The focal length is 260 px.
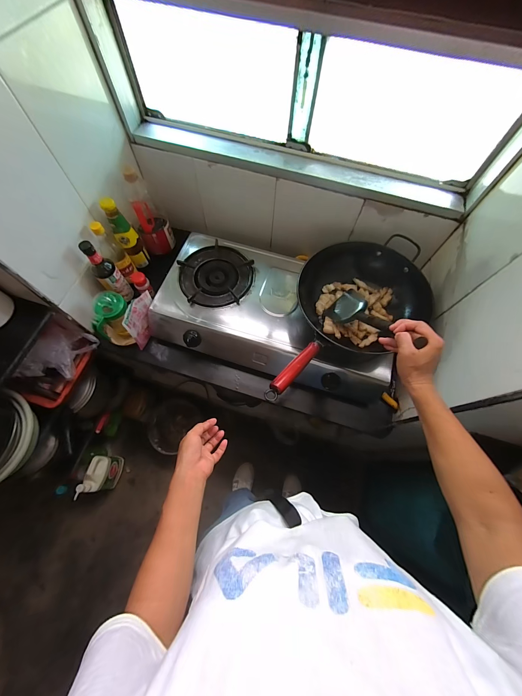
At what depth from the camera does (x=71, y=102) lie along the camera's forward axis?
572 millimetres

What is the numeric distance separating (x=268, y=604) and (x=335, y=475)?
1.04 m

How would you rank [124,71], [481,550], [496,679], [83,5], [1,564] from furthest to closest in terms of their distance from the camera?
[1,564], [124,71], [83,5], [481,550], [496,679]

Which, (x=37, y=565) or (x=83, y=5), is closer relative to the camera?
(x=83, y=5)

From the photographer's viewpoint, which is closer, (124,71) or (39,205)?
(39,205)

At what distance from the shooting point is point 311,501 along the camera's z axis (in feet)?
1.62

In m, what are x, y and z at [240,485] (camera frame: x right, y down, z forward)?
(-0.094, 0.622, 1.195)

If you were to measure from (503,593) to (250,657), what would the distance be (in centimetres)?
23.2

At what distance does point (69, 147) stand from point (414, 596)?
3.097 ft

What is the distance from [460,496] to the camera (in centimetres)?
35.2

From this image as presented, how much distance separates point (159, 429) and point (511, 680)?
118.8cm

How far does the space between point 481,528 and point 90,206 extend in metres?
0.99

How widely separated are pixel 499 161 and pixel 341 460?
1.07 metres

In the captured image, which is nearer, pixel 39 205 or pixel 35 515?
pixel 39 205

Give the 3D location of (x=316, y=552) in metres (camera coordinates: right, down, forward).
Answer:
(0.060, 0.222, 0.288)

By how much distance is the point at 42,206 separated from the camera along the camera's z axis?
1.932 ft

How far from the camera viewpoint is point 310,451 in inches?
48.96

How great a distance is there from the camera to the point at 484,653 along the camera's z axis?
7.71 inches

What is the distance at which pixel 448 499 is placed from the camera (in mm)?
371

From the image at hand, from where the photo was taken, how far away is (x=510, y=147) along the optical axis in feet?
1.76

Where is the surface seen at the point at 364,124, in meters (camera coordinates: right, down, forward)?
(0.247, -0.532, 0.632)

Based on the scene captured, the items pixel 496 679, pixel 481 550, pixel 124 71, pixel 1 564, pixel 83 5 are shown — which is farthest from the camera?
pixel 1 564

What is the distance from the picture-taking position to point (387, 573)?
0.799 ft
